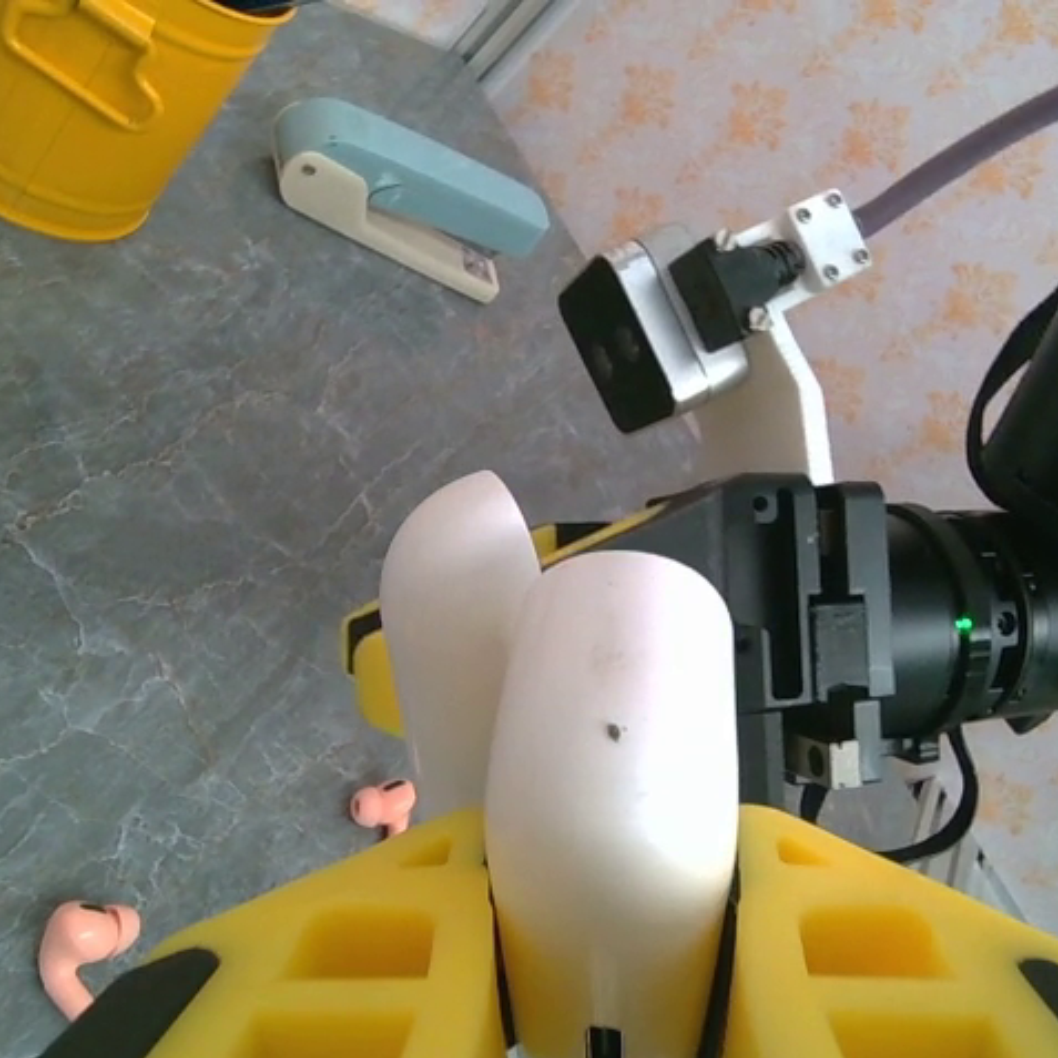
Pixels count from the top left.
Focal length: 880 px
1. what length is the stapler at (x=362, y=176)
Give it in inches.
Looks like 5.8in.
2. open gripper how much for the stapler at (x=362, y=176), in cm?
roughly 6.3cm
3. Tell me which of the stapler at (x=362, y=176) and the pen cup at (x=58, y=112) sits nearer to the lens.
The pen cup, I think.
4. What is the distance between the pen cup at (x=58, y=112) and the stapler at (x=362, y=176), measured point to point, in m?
It's about 0.171m.
